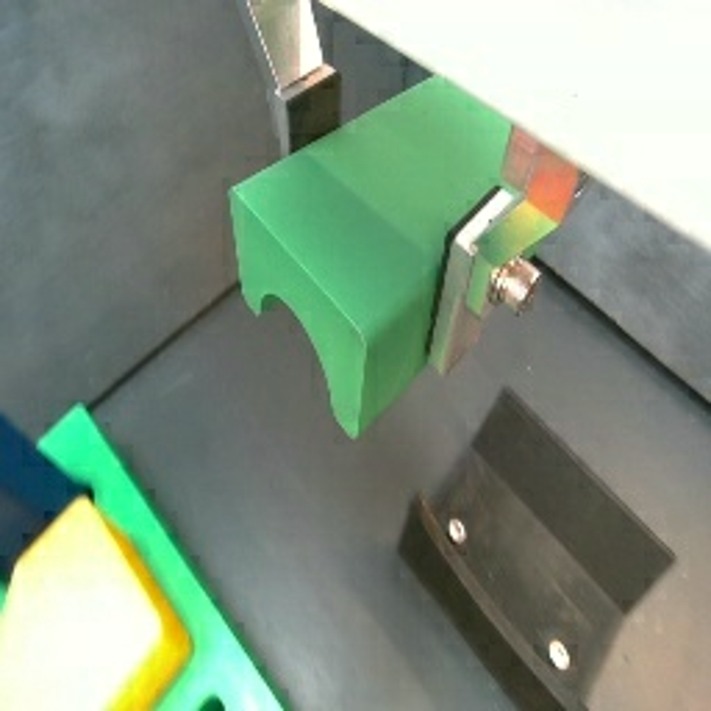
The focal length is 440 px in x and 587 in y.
- Which object, point x=565, y=606 or point x=193, y=434, has more distance to the camera?
= point x=193, y=434
- Could you figure out which of point x=684, y=143 and point x=181, y=206 is farther away?
= point x=181, y=206
- Point x=501, y=490 — depth, in inches? Leave out the unit.
= 11.6
- What's the camera depth reading for point x=34, y=306, in inches? Leave out the unit.
= 11.7
- Depth reading at point x=559, y=404, in inches? Leave out the unit.
= 13.0
